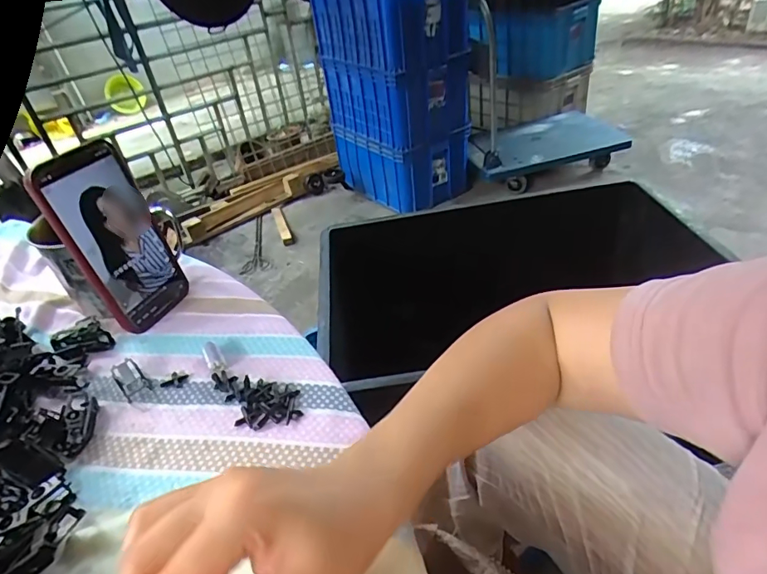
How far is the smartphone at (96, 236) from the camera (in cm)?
41.5
